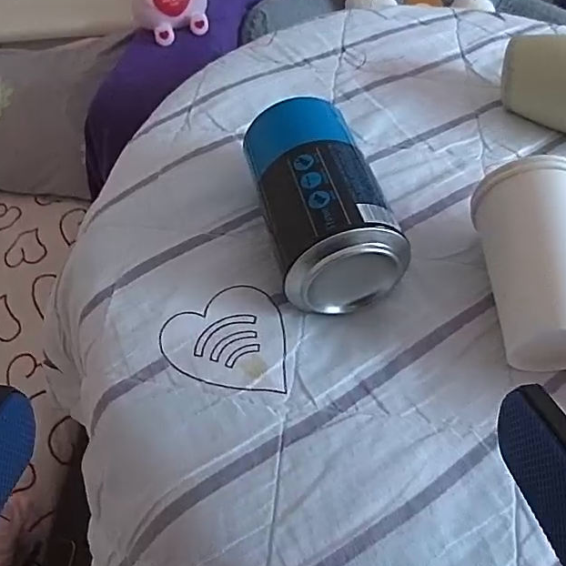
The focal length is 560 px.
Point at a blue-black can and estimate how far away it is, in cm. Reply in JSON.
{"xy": [343, 247], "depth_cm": 25.6}
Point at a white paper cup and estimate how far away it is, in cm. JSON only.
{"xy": [535, 218], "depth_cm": 25.5}
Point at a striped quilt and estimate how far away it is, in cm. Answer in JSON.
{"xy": [312, 522], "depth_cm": 21.9}
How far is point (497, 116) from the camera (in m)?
0.404
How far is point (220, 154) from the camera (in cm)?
38.4
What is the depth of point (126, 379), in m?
0.276
